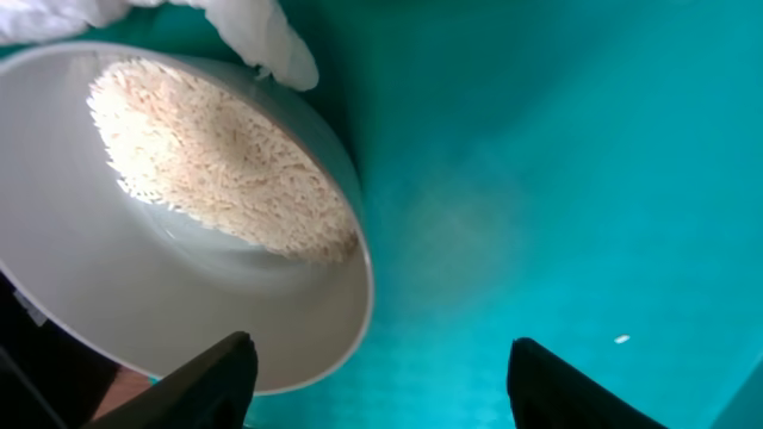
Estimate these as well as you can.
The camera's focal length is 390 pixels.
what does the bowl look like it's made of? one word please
plastic
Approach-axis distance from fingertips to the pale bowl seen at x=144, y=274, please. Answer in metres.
0.053 metres
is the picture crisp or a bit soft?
a bit soft and blurry
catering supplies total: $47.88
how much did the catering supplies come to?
$47.88
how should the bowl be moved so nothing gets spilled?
keep it level and move slowly
